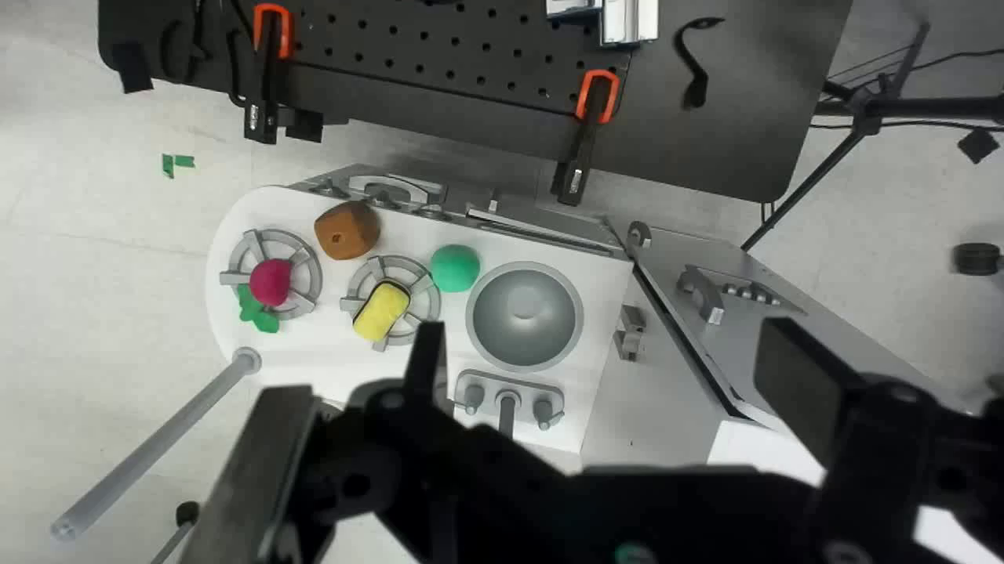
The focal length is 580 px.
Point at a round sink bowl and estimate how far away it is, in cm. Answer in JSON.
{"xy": [523, 343], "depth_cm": 81.6}
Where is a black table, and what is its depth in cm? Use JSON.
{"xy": [471, 101], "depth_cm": 48.0}
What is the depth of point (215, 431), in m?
1.418
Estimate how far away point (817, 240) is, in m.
1.150
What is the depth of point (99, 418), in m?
1.435
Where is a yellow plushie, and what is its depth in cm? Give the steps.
Location: (383, 310)
Edge pixels: (362, 337), (399, 286)
Apparent size = √((399 - 362)² + (337 - 286)²) = 63 px
Real size ≈ 8.6 cm
Depth = focal length · real size / apparent size = 580 · 8.6 / 63 = 79.2 cm
